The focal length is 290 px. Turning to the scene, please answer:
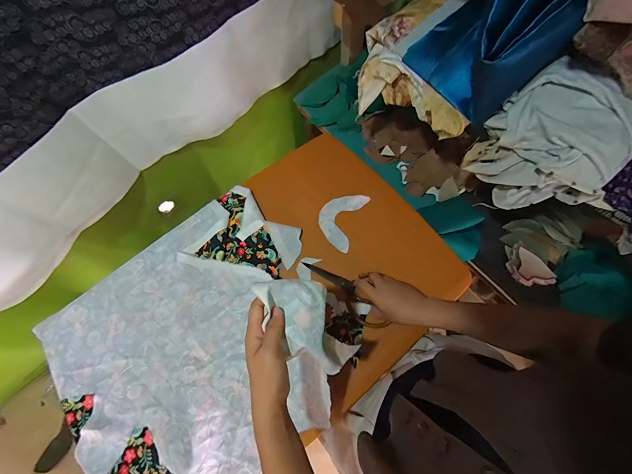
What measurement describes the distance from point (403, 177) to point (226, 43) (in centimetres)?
52.0

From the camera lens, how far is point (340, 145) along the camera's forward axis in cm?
66.3

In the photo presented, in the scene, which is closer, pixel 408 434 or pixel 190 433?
pixel 408 434

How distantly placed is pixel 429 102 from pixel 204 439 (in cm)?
68.5

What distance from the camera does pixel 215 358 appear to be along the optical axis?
0.526 meters

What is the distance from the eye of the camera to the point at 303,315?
1.149 feet

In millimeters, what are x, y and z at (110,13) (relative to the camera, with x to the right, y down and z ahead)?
(-336, -365, 476)

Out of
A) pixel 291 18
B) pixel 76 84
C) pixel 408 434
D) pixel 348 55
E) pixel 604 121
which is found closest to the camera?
pixel 408 434

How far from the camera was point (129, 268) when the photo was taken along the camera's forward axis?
596mm

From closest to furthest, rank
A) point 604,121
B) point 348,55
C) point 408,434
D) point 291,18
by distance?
point 408,434 < point 604,121 < point 291,18 < point 348,55

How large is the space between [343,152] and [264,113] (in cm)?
38.7

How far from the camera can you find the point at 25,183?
1.886ft

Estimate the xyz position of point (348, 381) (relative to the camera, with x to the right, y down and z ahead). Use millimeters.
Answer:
(57, 252, 507)

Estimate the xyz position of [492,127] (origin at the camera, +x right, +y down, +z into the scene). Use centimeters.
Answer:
(29.5, -18.2, 48.5)

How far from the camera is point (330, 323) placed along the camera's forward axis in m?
0.548

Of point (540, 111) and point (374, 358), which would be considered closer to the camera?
point (540, 111)

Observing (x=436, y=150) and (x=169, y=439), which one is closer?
(x=169, y=439)

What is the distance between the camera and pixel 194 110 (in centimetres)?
69.9

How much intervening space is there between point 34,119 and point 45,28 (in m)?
0.152

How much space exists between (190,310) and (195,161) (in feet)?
1.654

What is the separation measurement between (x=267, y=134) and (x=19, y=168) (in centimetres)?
61.1

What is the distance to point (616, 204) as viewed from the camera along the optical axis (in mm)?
431

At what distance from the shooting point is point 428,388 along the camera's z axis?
13.35 inches
